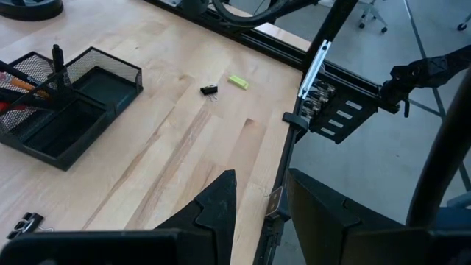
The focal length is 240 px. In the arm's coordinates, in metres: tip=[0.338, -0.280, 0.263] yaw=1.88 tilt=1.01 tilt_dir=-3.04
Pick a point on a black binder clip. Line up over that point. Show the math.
Black binder clip: at (210, 90)
Spot straight below the gripper: (180, 261)
Offset right in the image ≈ 0.014 m
Offset up in the image ≈ 0.330 m
Image right, in the arm's axes = (cos(yaw), sin(yaw)) = (cos(1.88), sin(1.88)) = (-0.304, 0.953)
Image up, in the arm's axes = (-sin(yaw), cos(yaw)) = (-0.953, -0.304)
Move = offset right × image right + offset up × image up = 0.014 × (-0.304, 0.953) + 0.330 × (-0.953, -0.304) = (-0.319, -0.087) m
New position = tip + move = (0.338, -0.280) + (-0.319, -0.087) = (0.019, -0.367) m
Distance to move = √((-0.319)² + (-0.087)²) = 0.331 m
Lined up already (within 0.02 m)? 0.331 ≥ 0.02, so no
